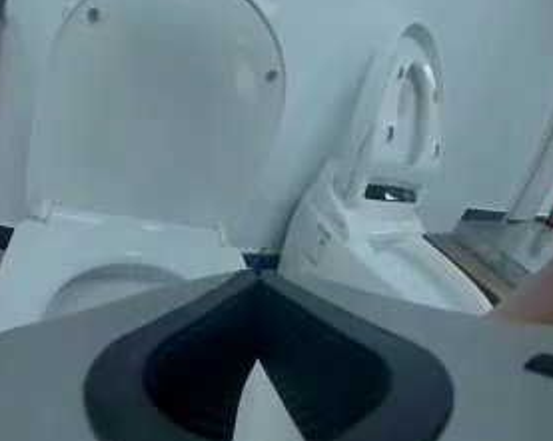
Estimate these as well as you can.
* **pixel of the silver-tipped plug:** Silver-tipped plug not visible
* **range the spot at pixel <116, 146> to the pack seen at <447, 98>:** No pack visible
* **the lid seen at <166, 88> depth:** 38 centimeters
